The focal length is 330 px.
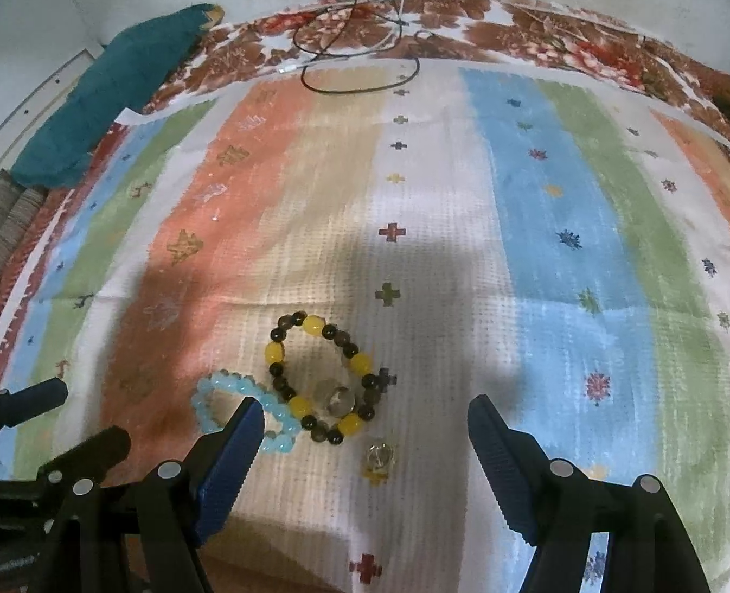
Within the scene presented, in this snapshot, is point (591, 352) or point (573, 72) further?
point (573, 72)

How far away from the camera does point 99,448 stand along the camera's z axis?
0.096m

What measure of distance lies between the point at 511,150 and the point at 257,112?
1.027 ft

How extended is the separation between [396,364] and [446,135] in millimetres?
235

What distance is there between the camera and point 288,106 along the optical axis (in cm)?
37.1

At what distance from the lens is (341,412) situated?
184 millimetres

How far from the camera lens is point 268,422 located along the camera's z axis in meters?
0.187

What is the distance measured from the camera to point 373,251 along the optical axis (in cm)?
23.8

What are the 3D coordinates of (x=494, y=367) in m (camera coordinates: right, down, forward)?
(0.075, 0.040, 0.180)

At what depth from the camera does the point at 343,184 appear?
27.9 centimetres

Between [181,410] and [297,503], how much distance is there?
102mm

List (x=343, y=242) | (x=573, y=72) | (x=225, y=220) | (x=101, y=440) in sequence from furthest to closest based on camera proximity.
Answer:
(x=573, y=72) → (x=225, y=220) → (x=343, y=242) → (x=101, y=440)

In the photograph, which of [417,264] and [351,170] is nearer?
[417,264]

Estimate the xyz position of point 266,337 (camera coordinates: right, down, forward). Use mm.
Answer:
(-66, 27, 217)

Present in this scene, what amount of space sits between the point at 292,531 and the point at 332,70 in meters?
0.539

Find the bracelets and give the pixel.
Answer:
[321,380]

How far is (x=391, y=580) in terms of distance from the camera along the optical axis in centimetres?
12.9

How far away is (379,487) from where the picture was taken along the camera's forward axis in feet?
0.524
